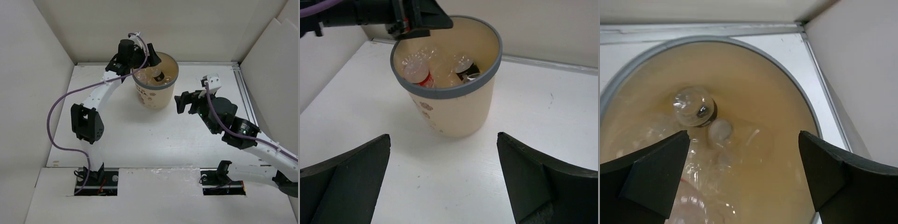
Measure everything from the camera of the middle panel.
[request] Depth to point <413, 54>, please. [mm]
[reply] 463 millimeters or so.
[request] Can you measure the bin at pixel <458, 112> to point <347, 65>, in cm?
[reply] The distance is about 64.0 centimeters.
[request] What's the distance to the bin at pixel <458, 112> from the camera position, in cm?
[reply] I'd say 40.1 centimeters.
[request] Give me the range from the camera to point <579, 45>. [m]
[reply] I'd estimate 0.593 meters.
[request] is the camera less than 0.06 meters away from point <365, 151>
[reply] no
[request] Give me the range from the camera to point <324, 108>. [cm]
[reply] Close to 67.3 centimeters.
